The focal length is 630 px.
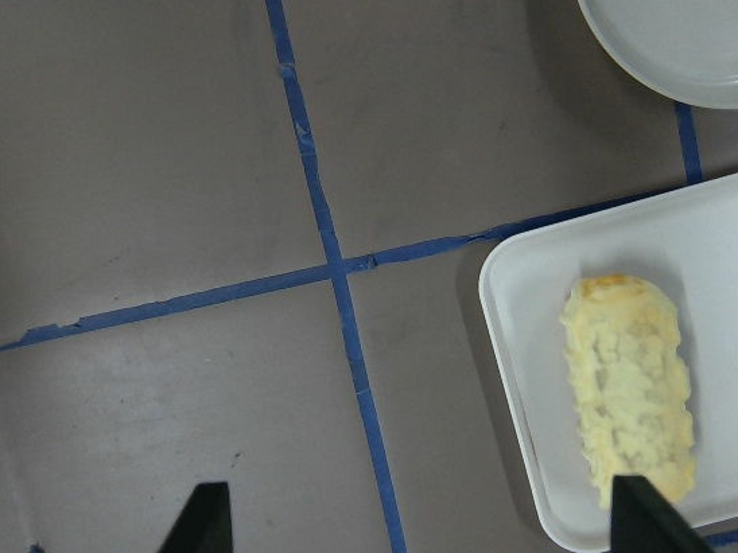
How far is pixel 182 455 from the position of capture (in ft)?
1.403

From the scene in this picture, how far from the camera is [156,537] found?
43.6cm

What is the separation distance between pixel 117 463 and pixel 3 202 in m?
0.190

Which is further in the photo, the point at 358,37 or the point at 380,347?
the point at 380,347

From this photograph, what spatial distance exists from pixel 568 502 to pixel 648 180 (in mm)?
221

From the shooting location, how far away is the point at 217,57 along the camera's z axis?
1.293ft

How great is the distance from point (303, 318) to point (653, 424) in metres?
0.225

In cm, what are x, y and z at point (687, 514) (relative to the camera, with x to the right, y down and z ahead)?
(21.5, 16.1, 42.4)

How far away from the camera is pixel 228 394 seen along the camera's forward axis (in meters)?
0.422

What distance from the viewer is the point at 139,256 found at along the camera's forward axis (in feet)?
1.346

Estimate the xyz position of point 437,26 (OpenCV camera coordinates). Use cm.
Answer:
(4.3, -15.7, 38.9)

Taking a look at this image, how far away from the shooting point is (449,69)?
392mm

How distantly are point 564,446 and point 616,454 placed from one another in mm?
47

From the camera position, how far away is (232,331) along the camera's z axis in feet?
1.365

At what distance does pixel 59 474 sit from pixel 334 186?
27.3 cm

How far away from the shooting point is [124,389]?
1.384 feet

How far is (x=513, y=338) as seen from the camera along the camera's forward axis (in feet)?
1.356

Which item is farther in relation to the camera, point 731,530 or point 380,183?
point 731,530

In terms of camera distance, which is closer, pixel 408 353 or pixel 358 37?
pixel 358 37

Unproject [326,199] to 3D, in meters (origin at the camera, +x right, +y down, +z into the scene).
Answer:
(-0.027, -0.050, 0.405)

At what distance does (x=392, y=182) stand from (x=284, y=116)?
0.080m
